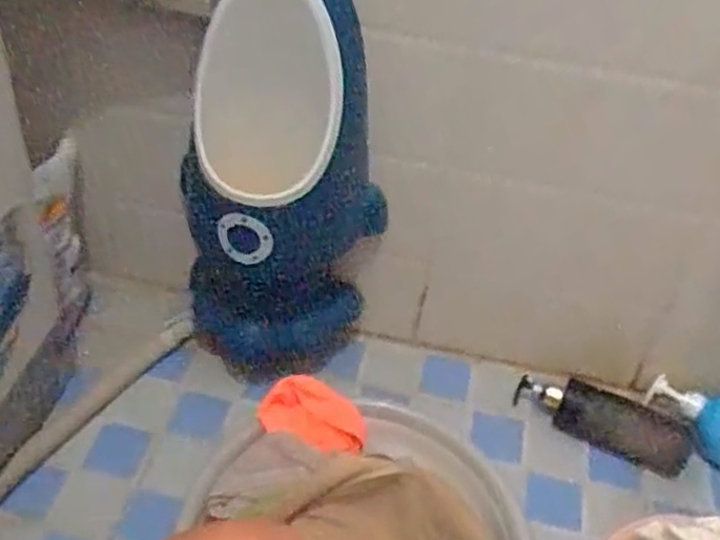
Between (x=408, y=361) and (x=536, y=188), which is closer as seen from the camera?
(x=536, y=188)

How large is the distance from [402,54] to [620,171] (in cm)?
29.8

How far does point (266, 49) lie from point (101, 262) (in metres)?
0.416

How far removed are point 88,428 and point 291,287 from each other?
0.337 metres

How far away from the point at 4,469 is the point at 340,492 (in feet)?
1.480

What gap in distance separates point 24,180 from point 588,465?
78.3 cm

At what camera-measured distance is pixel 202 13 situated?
0.823 m

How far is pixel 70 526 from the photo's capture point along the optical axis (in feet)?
2.930

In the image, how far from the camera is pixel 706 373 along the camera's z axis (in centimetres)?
103.8

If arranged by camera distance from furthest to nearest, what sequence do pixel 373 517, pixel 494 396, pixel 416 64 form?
pixel 494 396 > pixel 416 64 > pixel 373 517

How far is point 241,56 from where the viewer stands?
0.972 metres

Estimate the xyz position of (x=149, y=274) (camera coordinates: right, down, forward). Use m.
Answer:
(-0.313, 0.007, 1.122)

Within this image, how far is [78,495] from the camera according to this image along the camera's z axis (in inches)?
35.92

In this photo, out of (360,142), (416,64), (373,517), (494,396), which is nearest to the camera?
(373,517)

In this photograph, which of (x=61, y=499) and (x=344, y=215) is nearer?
(x=61, y=499)

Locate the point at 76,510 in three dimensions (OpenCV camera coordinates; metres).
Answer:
(-0.341, 0.288, 0.904)

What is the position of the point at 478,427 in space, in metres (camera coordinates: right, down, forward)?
(0.162, 0.215, 1.049)

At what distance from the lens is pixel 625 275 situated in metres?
1.007

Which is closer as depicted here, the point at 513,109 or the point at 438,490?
the point at 438,490

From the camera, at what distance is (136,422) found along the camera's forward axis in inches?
40.97

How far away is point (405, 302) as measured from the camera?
3.599ft

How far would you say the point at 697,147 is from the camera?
877mm

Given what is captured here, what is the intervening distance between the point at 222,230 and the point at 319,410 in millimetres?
229
